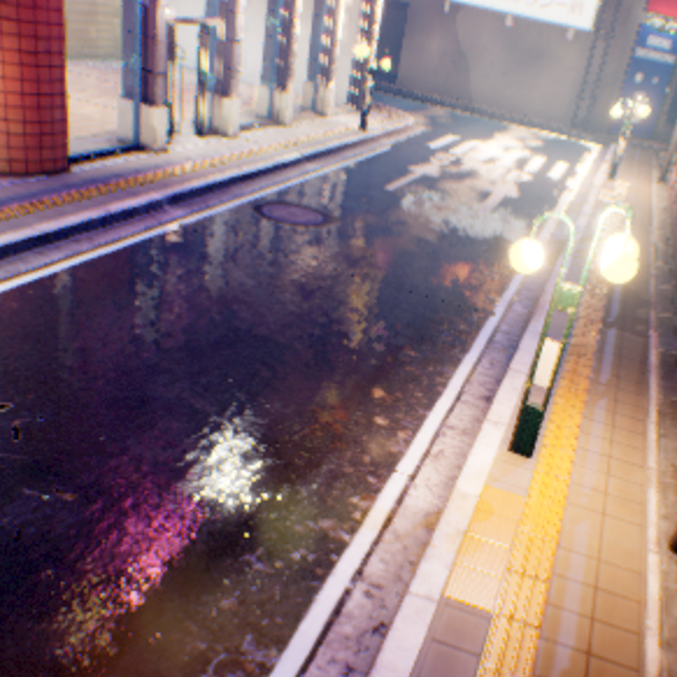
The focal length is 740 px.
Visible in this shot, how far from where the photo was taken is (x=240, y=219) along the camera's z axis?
42.4 ft

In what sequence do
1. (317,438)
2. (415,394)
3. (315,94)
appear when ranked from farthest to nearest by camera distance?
(315,94) > (415,394) > (317,438)

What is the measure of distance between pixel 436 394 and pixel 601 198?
12915 millimetres

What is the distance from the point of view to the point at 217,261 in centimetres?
1093

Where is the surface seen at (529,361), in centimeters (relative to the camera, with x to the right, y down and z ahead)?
(234, 29, 878)

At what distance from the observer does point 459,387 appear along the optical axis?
8.36m

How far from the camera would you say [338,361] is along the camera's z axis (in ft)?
28.0

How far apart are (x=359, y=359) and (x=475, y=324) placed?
7.55ft

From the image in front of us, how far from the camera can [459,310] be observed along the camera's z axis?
418 inches

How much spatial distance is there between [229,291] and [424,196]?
7.97 metres

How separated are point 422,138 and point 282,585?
2070 centimetres

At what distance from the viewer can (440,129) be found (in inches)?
1047

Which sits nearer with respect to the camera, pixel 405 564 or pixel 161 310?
pixel 405 564

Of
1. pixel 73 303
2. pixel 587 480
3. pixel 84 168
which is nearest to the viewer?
pixel 587 480

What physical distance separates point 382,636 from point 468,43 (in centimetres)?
3205

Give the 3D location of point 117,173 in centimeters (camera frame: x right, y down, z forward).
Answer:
(-363, -273, 1351)

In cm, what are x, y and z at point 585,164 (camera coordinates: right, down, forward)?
(856, -592, 2526)

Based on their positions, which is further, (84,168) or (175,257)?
(84,168)

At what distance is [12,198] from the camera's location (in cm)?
1138

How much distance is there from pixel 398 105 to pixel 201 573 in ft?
90.3

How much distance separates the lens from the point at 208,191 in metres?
13.9

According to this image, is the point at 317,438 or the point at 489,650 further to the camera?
the point at 317,438

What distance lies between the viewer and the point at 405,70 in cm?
3424
